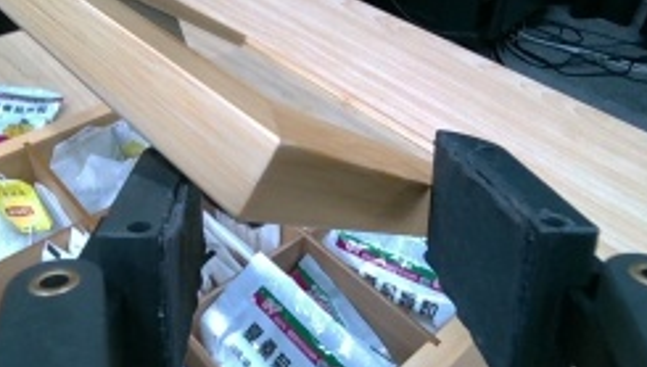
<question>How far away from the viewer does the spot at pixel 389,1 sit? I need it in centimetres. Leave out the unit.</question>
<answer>184.6</answer>
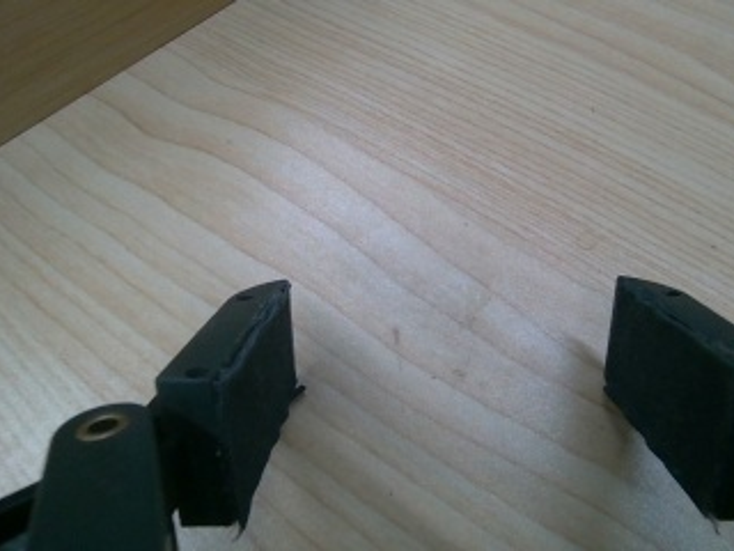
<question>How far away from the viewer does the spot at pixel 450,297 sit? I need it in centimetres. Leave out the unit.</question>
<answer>11.3</answer>
